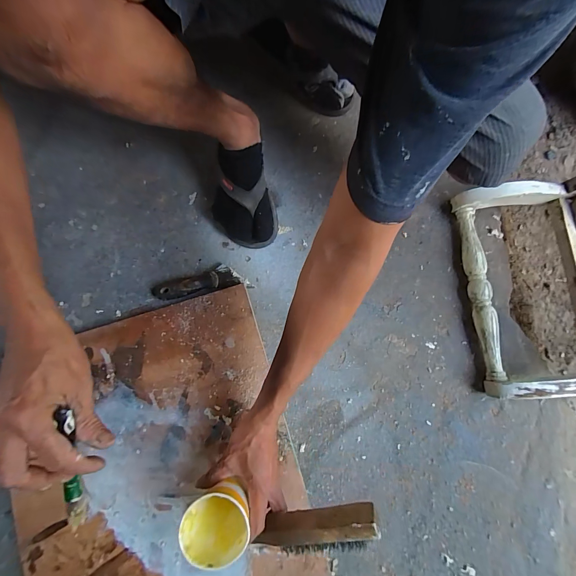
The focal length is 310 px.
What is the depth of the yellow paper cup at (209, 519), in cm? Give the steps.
Edge pixels: (219, 481), (219, 569)
Physical span across the view: about 11.2 cm
Span in the image = 569 - 481 = 88 px
Depth = focal length * physical span / span in the image = 310 * 11.2 / 88 = 39.5 cm
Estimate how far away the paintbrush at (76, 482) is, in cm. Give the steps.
Edge pixels: (61, 406), (78, 525)
Physical span across the view: about 11.7 cm
Span in the image = sqrt((78 - 61)^2 + (525 - 406)^2) = 120 px
Depth = focal length * physical span / span in the image = 310 * 11.7 / 120 = 30.2 cm
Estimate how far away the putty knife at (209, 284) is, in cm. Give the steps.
Edge pixels: (152, 294), (246, 279)
Physical span across the view: about 17.0 cm
Span in the image = sqrt((246 - 152)^2 + (294 - 279)^2) = 95 px
Depth = focal length * physical span / span in the image = 310 * 17.0 / 95 = 55.5 cm
